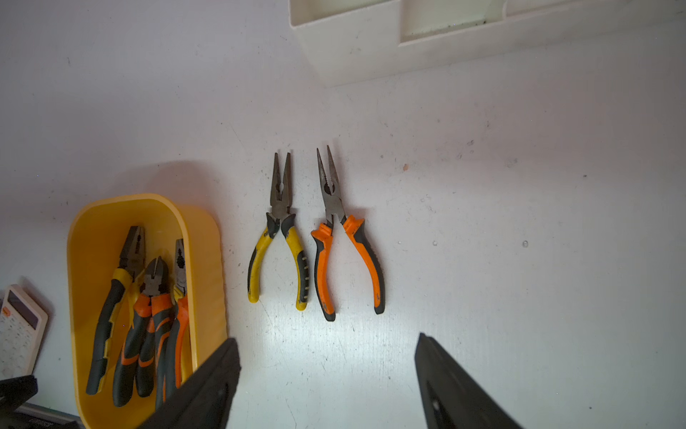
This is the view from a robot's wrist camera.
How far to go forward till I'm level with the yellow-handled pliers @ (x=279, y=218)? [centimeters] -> 17 cm from the fingertips.
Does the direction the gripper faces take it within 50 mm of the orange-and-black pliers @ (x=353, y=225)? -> yes
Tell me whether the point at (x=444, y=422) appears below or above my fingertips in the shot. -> The point at (x=444, y=422) appears below the fingertips in the shot.
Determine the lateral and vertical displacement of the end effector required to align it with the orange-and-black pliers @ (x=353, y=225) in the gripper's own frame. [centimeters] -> Move 2 cm right and 3 cm down.
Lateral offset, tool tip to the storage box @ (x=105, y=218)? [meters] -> I'd say 0.28 m left.
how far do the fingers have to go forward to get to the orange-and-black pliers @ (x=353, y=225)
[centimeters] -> That'd be 15 cm.
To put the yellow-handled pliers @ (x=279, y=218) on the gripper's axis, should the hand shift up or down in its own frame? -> You'd move down.
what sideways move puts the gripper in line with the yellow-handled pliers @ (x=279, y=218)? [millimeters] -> That's 62 mm left.
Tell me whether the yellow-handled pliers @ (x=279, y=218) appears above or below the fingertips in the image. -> The yellow-handled pliers @ (x=279, y=218) appears above the fingertips in the image.
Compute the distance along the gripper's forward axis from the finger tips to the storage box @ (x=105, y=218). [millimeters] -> 191 mm from the fingertips.
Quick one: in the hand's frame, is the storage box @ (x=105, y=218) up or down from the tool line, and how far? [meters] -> Go 0.04 m down.
